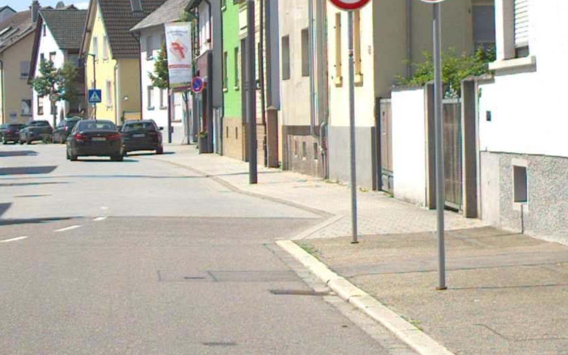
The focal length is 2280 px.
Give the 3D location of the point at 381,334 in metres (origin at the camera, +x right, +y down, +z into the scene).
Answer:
(0.69, 1.11, 16.29)

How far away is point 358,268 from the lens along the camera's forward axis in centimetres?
2224

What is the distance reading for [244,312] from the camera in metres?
17.9

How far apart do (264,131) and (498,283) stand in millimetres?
54410

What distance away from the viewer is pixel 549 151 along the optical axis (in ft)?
82.7

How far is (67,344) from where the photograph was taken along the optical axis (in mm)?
15241

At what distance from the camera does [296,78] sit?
6379 cm

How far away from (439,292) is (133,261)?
5.36 meters

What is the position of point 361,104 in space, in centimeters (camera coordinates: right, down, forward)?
(160, -147, 4685)

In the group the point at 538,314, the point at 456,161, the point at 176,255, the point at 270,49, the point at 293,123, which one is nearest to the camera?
the point at 538,314

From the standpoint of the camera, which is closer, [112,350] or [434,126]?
[112,350]

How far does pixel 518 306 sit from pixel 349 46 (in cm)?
3181

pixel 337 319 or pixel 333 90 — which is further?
pixel 333 90

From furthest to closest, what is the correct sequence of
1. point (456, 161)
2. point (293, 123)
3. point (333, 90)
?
1. point (293, 123)
2. point (333, 90)
3. point (456, 161)

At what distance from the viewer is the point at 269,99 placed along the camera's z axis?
7366 centimetres

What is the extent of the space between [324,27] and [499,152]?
2466 centimetres

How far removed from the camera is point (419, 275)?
21.0 meters

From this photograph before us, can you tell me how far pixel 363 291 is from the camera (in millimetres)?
19771

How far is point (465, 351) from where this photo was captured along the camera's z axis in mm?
14698

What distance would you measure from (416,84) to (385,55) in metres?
1.35

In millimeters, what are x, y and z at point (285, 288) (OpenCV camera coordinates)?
(13, 984, 20506)

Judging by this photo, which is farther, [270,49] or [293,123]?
[270,49]

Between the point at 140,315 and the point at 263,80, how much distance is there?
2219 inches
